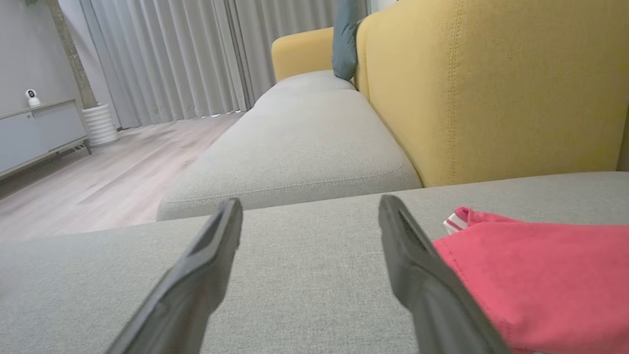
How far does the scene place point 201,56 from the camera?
3655 millimetres

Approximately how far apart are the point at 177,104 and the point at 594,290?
4137 millimetres

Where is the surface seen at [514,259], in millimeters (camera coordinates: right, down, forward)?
(145, 60, 247)

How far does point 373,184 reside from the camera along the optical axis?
65.4 centimetres

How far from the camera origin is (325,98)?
54.87 inches

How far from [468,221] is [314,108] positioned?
95.2cm

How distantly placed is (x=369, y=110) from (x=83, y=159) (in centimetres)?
273.4

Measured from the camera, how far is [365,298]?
278 mm

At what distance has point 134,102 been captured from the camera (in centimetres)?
385.1

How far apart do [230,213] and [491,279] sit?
206 millimetres

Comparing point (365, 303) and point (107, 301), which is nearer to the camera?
point (365, 303)

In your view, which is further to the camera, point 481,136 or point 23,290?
point 481,136

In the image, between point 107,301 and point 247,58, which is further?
point 247,58

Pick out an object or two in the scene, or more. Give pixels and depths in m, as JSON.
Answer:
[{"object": "folded red garment", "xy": [587, 290], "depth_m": 0.210}]

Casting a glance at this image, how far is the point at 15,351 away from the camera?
28.3 centimetres

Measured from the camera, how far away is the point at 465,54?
52.2 cm

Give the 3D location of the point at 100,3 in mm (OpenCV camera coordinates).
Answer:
(-2262, -1831, 3488)

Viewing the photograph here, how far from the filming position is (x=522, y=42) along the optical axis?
0.501 metres
